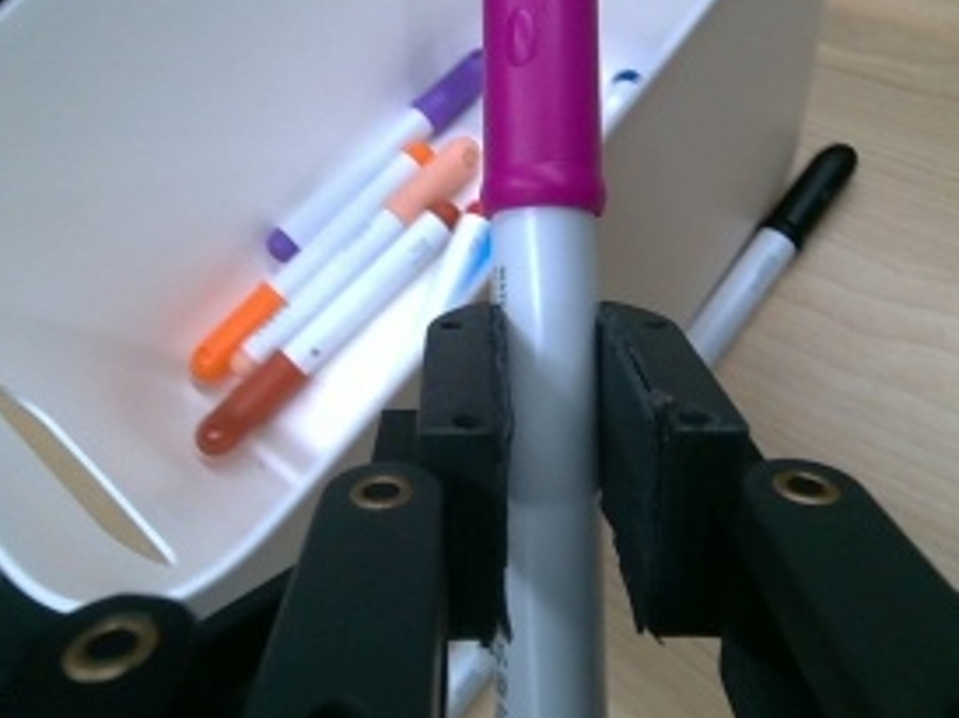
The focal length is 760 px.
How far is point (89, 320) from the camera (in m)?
0.272
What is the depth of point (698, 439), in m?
0.071
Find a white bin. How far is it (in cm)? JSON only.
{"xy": [36, 229], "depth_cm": 24.6}
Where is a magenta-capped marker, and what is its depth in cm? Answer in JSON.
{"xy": [540, 64], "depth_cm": 9.4}
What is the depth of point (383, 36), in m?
0.319
